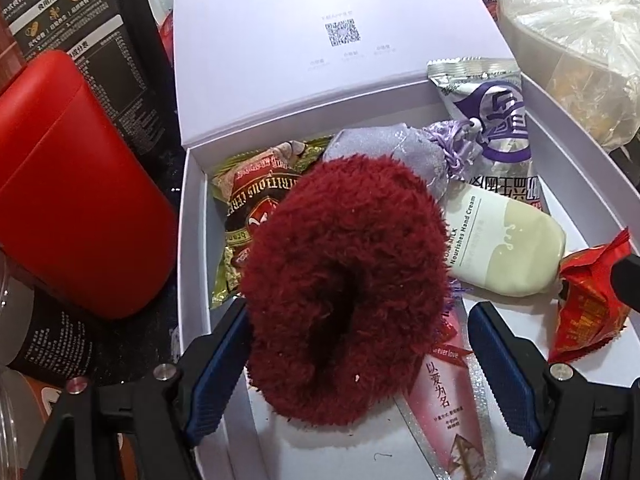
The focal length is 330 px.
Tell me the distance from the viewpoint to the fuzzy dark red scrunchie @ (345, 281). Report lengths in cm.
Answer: It's about 9.4 centimetres away.
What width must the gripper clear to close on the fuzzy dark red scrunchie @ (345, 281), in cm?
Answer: Close to 6.3 centimetres.
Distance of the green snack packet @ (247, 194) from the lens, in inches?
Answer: 5.8 inches or so.
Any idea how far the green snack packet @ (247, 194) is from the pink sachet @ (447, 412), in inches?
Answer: ~5.3 inches
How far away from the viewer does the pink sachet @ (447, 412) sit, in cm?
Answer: Somewhere near 12.6 centimetres.
